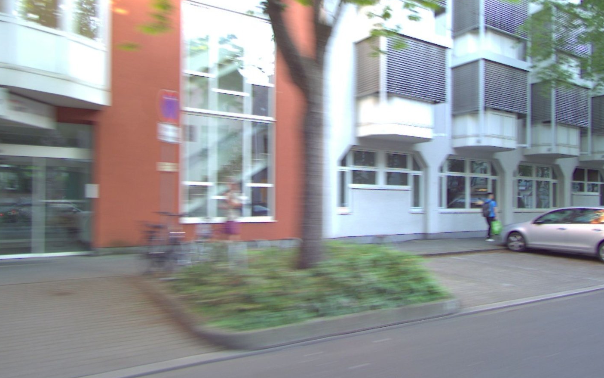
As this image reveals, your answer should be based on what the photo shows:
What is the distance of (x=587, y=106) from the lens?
21053 mm

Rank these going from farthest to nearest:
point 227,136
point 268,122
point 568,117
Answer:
point 568,117
point 227,136
point 268,122

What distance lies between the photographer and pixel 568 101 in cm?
1886

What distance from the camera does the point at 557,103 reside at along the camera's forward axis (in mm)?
18198

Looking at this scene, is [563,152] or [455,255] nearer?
[455,255]

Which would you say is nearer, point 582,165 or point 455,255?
point 455,255

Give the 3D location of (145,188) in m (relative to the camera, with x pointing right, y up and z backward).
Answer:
(-3.90, 0.01, -10.36)

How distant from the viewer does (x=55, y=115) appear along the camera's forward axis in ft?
31.0

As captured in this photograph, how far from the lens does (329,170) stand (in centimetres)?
1319

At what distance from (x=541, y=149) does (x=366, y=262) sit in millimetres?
15534

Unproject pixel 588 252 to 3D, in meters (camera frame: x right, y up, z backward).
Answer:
(8.38, -1.81, -12.86)

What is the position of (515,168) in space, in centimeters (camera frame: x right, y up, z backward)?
(1095, 98, -2244)

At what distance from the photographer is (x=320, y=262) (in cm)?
561

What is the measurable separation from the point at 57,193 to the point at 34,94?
2.31m

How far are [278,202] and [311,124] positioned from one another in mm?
6889

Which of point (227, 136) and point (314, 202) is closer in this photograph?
point (314, 202)

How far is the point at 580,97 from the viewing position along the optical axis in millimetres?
19234

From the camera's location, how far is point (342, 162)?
13.9m

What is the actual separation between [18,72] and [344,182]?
9.35 m

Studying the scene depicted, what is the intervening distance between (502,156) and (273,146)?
11.0 metres

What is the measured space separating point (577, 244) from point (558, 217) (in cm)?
89

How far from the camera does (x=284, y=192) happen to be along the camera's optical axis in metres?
12.6

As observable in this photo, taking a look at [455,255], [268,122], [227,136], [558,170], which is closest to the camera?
[455,255]
